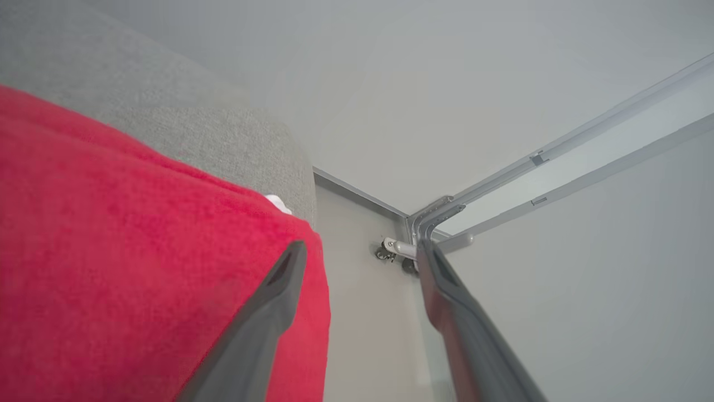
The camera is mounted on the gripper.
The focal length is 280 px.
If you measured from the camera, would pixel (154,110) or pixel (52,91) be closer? Pixel (52,91)
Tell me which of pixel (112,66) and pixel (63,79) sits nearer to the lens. Pixel (63,79)
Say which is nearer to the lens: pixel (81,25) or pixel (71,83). Pixel (71,83)
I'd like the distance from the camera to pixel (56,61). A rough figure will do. 167 millimetres
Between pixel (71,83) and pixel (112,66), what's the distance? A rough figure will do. 37 millimetres
